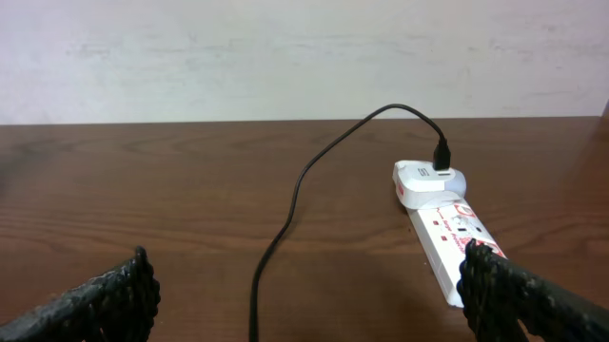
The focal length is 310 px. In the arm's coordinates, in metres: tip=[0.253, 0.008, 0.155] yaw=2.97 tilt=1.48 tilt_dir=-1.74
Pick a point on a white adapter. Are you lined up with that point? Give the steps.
White adapter: pixel (425, 179)
Going straight down, the gripper lands: below the image
Offset right in the image ≈ 0.127 m
Offset up in the image ≈ 0.216 m
Image right, in the arm's axes = (cos(yaw), sin(yaw)) = (cos(2.97), sin(2.97)) = (-0.985, 0.171)
Image up, in the arm's axes = (-sin(yaw), cos(yaw)) = (-0.171, -0.985)
Move = offset right × image right + offset up × image up = 0.127 × (-0.985, 0.171) + 0.216 × (-0.171, -0.985) = (-0.162, -0.191) m
Target = tip + move = (0.253, 0.008) + (-0.162, -0.191) = (0.091, -0.183) m
Length of the move = √((-0.162)² + (-0.191)²) = 0.250 m
Lined up (within 0.02 m)? 0.250 ≥ 0.02, so no
